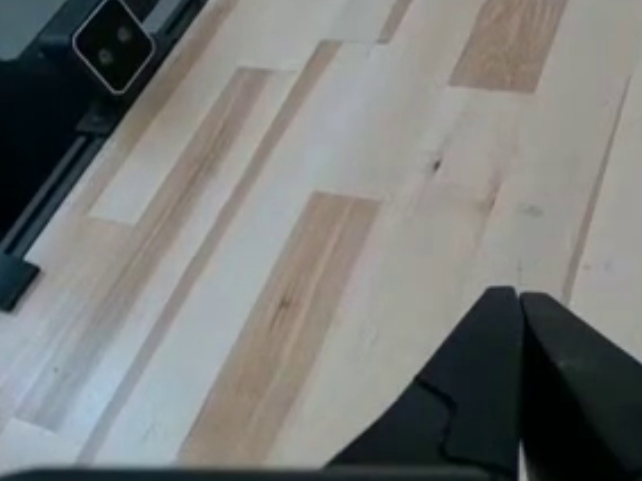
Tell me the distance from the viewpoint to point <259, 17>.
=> 45.3 cm
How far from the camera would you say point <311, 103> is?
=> 39.5 cm
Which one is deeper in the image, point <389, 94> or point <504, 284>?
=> point <389, 94>
